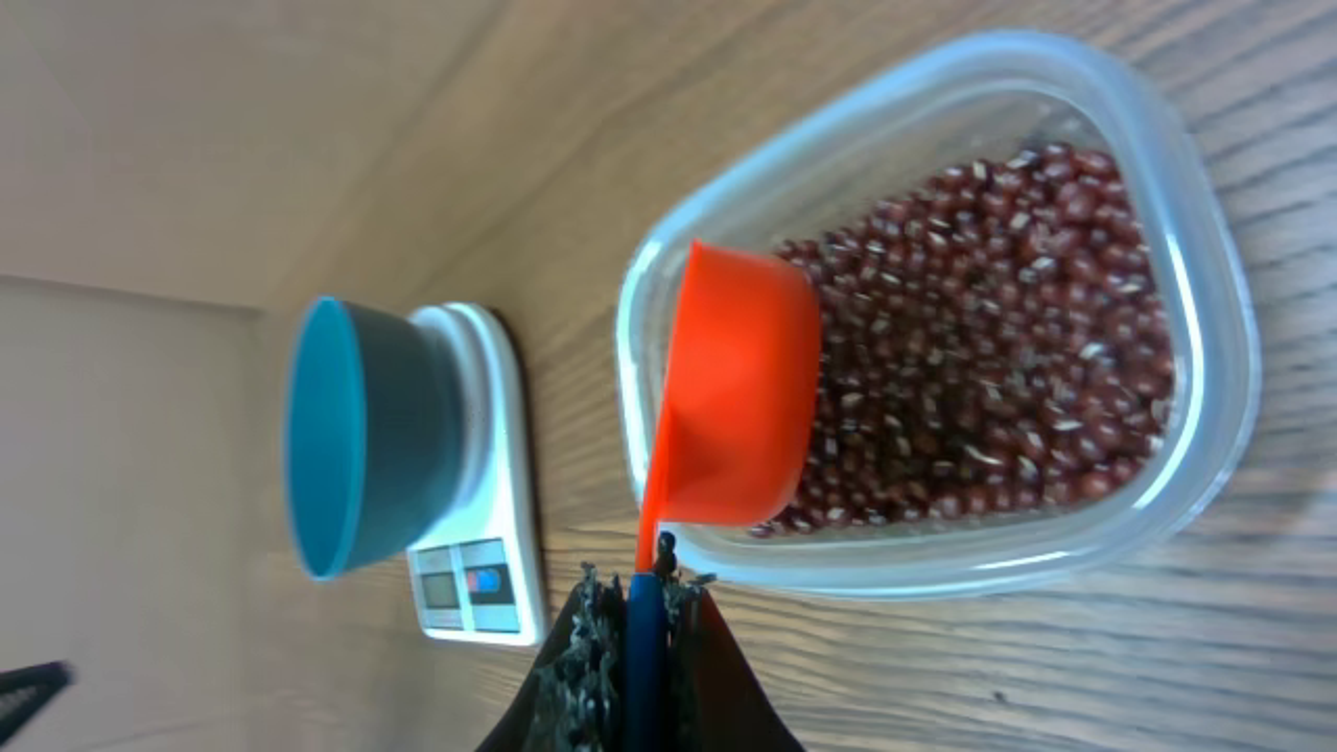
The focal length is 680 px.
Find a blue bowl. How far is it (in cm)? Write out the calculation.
Pixel: (372, 395)
Endpoints: (373, 310), (373, 560)
Size in the image = 560 - 310 = 250 px
Real size ≈ 13.9 cm
Depth = focal length × real size / size in the image = 680 × 13.9 / 250 = 37.8 cm
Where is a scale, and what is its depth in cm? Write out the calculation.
Pixel: (475, 575)
Endpoints: (448, 303), (482, 642)
Size in the image = √((482 - 448)² + (642 - 303)²) = 341 px
Real size ≈ 21.3 cm
Depth = focal length × real size / size in the image = 680 × 21.3 / 341 = 42.5 cm
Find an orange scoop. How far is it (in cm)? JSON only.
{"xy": [740, 379], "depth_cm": 13.2}
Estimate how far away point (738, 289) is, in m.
0.14
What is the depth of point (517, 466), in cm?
39.7
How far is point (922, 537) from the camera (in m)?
0.15
